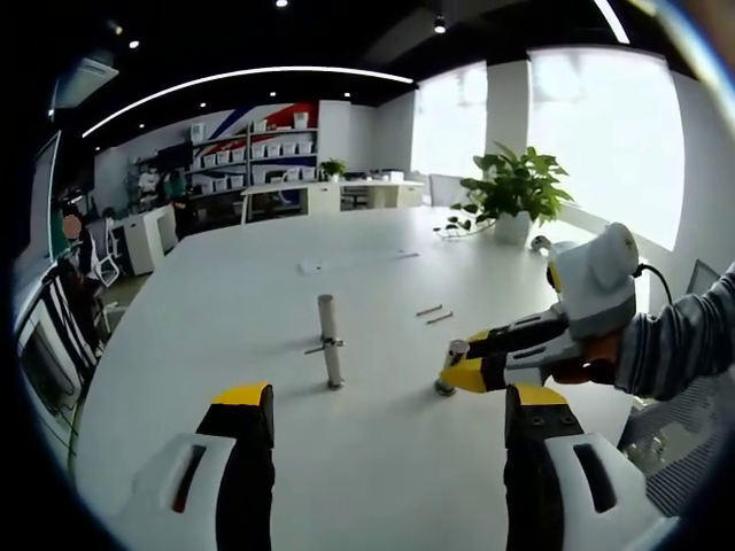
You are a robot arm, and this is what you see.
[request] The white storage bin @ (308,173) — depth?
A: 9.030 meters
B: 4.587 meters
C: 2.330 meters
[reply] B
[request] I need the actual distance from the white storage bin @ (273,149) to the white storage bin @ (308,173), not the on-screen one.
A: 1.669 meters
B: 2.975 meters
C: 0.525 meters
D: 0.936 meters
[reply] D
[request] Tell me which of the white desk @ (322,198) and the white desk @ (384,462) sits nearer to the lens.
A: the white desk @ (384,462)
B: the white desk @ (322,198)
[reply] A
